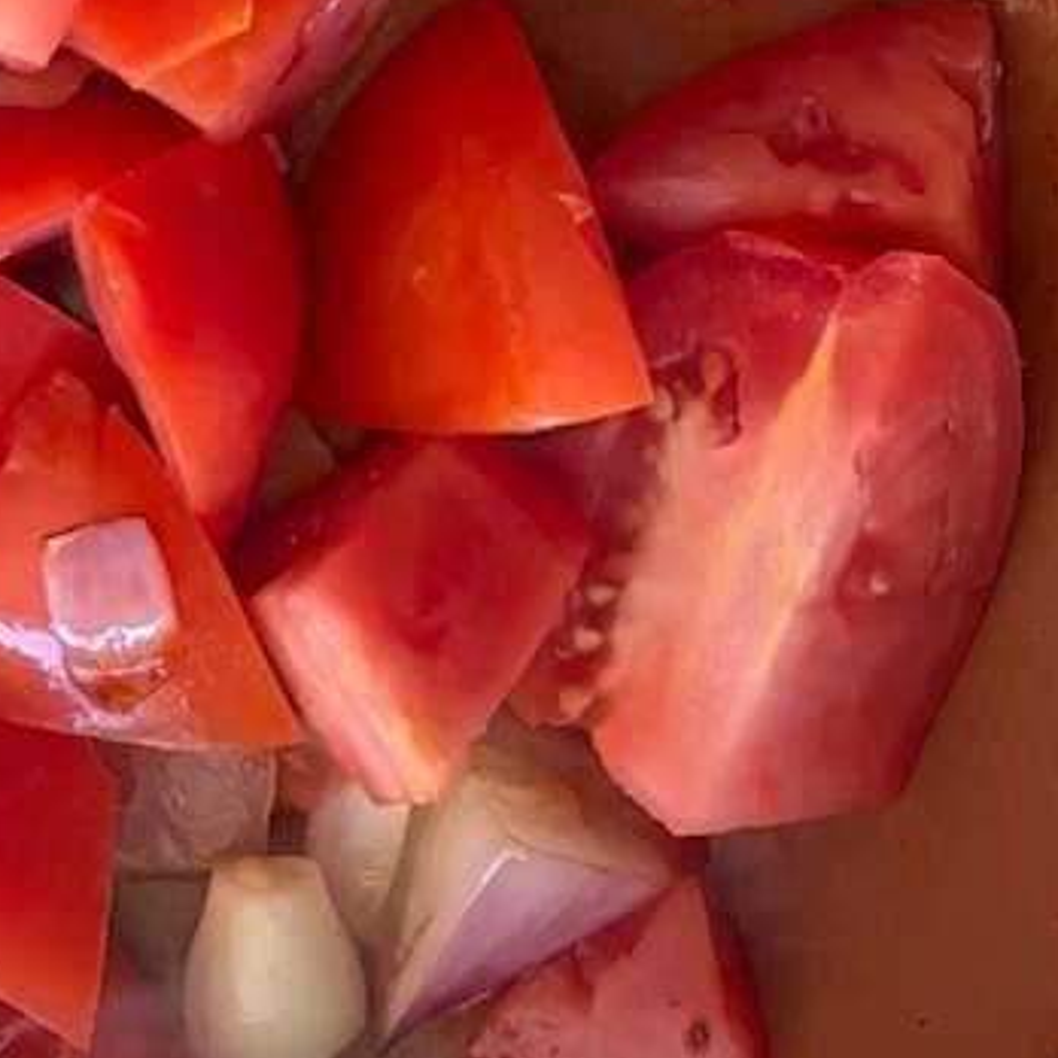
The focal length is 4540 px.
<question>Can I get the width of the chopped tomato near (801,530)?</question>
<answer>0.03 m</answer>
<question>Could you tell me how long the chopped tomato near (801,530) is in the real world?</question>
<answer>0.05 m</answer>
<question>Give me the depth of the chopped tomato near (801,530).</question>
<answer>0.40 m</answer>
